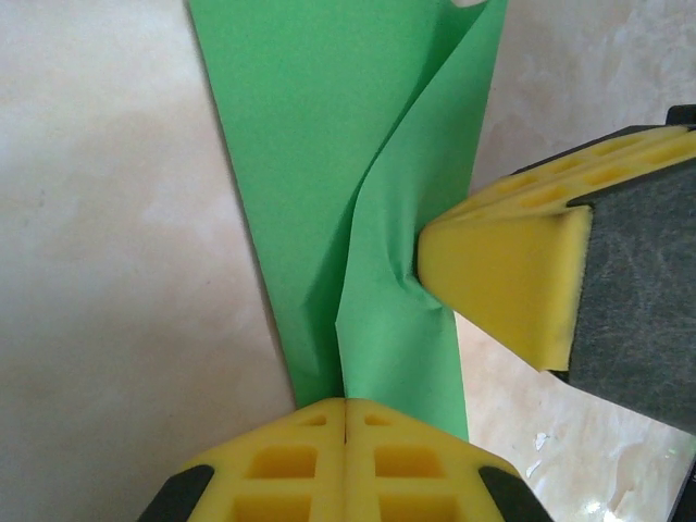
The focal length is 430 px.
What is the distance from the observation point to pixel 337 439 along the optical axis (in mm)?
72

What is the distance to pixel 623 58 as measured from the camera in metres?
0.20

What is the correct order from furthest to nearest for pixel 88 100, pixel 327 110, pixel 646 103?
pixel 646 103 > pixel 327 110 > pixel 88 100

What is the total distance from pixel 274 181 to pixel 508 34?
103mm

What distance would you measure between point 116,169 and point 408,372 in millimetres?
77

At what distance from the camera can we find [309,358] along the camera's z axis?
0.296 feet

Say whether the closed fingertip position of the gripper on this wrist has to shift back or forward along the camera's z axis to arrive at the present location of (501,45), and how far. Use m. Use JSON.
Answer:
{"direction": "forward", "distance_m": 0.040}

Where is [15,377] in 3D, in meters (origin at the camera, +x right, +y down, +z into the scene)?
(-0.046, 0.016, 0.060)

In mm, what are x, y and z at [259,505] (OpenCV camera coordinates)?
(-11, 34, 59)

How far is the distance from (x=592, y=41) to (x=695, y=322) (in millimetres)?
149

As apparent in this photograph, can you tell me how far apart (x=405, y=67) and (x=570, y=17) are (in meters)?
0.10

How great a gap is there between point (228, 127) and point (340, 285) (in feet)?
0.13

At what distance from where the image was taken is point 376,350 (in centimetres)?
10.0

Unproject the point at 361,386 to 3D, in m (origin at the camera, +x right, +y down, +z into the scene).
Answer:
(0.005, 0.028, 0.097)

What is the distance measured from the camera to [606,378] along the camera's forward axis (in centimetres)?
8.2

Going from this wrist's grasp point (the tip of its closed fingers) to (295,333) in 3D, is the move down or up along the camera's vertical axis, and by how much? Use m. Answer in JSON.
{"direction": "up", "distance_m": 0.020}

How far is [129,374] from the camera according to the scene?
0.228 feet

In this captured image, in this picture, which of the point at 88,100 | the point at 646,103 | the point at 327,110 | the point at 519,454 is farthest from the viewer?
the point at 646,103

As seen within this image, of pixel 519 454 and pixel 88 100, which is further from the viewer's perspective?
pixel 519 454

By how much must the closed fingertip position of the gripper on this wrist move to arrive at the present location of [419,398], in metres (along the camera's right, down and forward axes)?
(0.019, -0.001, 0.014)

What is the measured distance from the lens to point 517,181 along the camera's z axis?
11.2 cm

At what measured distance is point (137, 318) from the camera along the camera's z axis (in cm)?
7.0

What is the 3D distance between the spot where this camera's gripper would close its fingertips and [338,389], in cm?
0.7

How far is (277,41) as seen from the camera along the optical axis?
0.08 m

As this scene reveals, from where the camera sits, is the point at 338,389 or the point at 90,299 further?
the point at 338,389

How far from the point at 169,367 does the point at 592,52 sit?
0.20 m

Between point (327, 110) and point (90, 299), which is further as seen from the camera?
point (327, 110)
